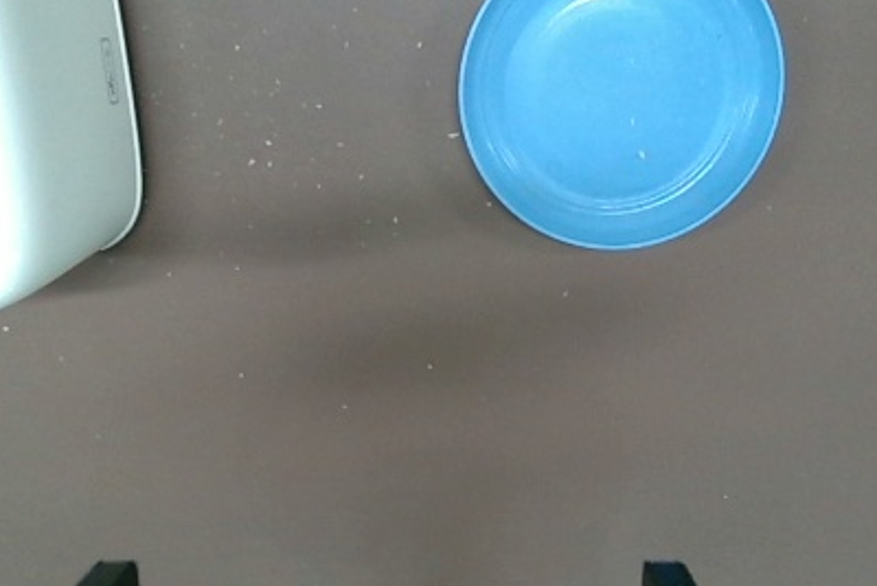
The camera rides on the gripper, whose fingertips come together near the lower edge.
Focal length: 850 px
Query: sideways move needed to align with the blue plate seen at 623,73?
[1] 119 mm right [2] 119 mm left
Result: [1] 119 mm right
Query: on the wrist cam picture how far up or down is the blue plate seen at 623,73 from where the fingers aim
[1] 144 mm up [2] 144 mm down
Result: [1] 144 mm up
Query: how far forward along the gripper's pointing direction is the blue plate seen at 623,73 relative to the finger tips
[1] 84 mm [2] 381 mm [3] 39 mm [4] 179 mm
Result: [2] 381 mm
